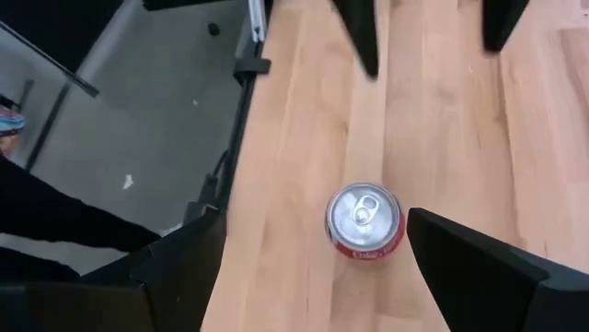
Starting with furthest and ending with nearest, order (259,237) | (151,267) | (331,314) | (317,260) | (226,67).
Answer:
(226,67) > (259,237) > (317,260) > (331,314) > (151,267)

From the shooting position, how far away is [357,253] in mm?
224

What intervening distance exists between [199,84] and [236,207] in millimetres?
1446

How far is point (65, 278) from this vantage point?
2.718ft

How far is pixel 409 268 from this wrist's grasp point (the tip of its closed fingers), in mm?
254

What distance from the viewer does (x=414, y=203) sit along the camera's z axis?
1.116 ft

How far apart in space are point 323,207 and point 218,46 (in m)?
1.634

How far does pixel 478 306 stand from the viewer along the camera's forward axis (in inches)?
2.88

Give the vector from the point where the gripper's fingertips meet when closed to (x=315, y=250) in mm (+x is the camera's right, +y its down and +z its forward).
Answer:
(17, 78, 241)

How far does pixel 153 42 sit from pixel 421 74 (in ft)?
6.516

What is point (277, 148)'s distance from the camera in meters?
0.414

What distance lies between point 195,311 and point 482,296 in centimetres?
7.4

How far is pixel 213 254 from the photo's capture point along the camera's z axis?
0.093 metres

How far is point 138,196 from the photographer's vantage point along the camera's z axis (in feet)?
4.879

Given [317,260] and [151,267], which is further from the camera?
[317,260]

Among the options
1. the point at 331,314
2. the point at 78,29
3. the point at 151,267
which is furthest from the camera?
the point at 78,29

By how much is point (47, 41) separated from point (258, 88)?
2.199m

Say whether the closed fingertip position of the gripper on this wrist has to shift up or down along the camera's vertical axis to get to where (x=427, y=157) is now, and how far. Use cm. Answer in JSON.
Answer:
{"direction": "up", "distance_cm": 3.2}

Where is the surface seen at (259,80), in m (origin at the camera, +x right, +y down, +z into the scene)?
(-0.051, -0.137, 0.466)

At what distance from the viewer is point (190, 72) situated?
1.726 meters

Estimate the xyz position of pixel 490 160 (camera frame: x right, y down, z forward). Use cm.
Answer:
(22.5, -0.8, 33.5)

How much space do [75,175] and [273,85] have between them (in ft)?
5.554

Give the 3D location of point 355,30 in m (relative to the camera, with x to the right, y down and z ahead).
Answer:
(0.035, -0.076, 0.164)

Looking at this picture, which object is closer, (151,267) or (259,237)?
(151,267)

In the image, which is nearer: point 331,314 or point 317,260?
point 331,314

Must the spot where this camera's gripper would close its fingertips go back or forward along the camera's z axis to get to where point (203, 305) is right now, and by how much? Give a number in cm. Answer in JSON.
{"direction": "back", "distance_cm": 2.2}

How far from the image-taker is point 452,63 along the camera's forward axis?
391 millimetres
